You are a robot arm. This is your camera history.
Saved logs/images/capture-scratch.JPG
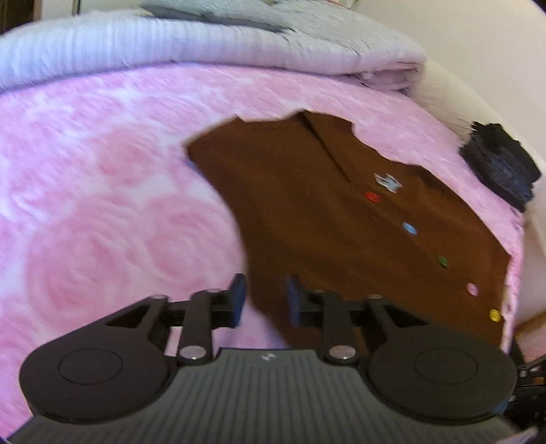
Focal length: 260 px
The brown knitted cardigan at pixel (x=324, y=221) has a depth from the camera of 28 centimetres.
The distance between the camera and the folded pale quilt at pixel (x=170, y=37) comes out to 43 centimetres.
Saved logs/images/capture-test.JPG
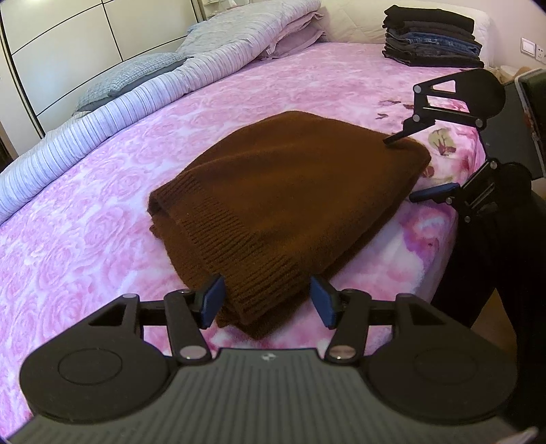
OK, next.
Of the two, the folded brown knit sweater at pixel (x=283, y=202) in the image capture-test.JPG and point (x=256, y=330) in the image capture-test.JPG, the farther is the folded brown knit sweater at pixel (x=283, y=202) in the image capture-test.JPG.
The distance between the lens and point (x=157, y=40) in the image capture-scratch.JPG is 42 centimetres.
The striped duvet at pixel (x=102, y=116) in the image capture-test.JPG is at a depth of 60 centimetres.
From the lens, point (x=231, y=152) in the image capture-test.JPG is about 31 centimetres away.
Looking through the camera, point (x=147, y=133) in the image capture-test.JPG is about 58 centimetres away.
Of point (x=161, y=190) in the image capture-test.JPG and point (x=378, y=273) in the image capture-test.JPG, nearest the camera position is point (x=378, y=273) in the image capture-test.JPG.
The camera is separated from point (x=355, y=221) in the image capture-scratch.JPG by 29 centimetres.
